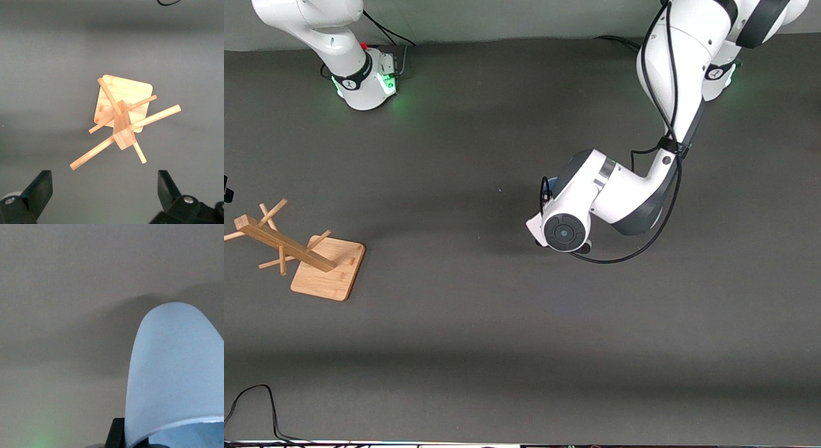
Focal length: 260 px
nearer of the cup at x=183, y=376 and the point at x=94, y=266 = cup at x=183, y=376
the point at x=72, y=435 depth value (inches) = 16
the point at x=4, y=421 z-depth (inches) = 15
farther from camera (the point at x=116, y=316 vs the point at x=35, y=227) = point at x=116, y=316
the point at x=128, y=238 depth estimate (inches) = 8
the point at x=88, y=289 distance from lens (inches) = 9
